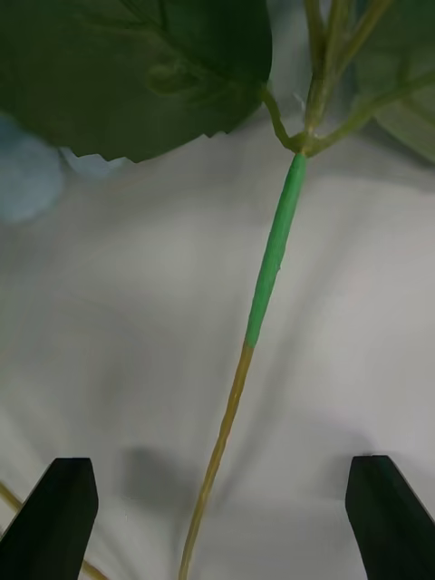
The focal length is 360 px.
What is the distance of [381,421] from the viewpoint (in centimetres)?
9.9

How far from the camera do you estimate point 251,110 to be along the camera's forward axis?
0.095 meters

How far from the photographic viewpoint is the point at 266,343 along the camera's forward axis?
0.335 feet

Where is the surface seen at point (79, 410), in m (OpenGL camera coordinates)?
(-0.044, -0.039, -0.116)

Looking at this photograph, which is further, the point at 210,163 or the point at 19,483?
the point at 19,483

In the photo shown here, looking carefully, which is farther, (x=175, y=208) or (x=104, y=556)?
(x=104, y=556)

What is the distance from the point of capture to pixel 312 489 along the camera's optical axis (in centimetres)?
10.5

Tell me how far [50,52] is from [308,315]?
9.8 centimetres

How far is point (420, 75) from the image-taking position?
84mm

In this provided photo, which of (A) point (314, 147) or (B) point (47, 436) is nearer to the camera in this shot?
(A) point (314, 147)

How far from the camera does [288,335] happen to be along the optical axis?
10.1 cm

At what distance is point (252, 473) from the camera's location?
0.108 meters

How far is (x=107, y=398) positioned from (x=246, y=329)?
51mm

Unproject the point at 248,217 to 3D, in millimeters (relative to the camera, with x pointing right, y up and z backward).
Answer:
(10, 20, -98)

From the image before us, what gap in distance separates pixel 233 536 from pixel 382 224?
0.344ft

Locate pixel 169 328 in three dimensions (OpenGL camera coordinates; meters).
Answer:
(-0.013, -0.011, -0.107)

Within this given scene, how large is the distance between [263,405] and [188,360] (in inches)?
1.01

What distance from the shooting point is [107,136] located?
0.102m

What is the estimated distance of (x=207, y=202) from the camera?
0.100 meters

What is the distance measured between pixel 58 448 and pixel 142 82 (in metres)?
0.117
